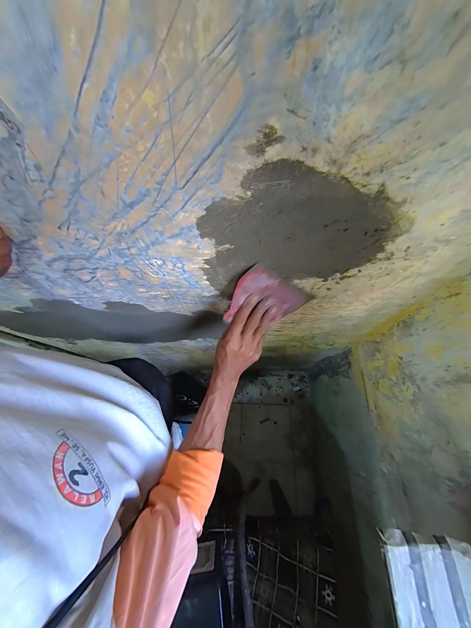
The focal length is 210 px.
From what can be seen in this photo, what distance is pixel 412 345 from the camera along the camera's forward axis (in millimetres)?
503

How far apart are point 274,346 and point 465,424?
0.523 m

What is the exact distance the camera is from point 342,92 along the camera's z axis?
15.8 cm

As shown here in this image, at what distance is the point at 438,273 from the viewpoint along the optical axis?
370 mm

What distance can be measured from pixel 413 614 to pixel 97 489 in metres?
0.424

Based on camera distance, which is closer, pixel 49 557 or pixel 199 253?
pixel 49 557

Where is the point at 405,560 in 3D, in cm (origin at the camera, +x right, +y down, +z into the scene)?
(23.1, 33.6, 29.2)

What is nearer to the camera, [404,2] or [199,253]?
[404,2]

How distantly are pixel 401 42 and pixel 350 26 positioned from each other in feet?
0.119

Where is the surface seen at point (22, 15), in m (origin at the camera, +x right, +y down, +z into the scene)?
(-0.127, -0.177, 0.128)

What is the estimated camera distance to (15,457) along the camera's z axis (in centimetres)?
17.8

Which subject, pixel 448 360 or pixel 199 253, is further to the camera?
pixel 448 360

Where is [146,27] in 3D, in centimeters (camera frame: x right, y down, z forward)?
(-5.5, -17.7, 13.2)

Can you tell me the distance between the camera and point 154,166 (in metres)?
0.210

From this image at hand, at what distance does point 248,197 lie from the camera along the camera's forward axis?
23.8 centimetres

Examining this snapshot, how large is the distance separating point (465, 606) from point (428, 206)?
0.502m

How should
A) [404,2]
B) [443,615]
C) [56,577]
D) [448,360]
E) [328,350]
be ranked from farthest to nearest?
[328,350]
[448,360]
[443,615]
[56,577]
[404,2]

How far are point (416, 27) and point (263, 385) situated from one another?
1.397 metres

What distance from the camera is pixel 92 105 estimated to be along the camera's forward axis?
166 mm

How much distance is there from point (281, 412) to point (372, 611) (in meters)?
0.727

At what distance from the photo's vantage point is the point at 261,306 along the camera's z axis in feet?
1.359

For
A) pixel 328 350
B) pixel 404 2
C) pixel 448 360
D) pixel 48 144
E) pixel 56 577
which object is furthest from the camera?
pixel 328 350

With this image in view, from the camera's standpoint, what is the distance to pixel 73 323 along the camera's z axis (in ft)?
2.051
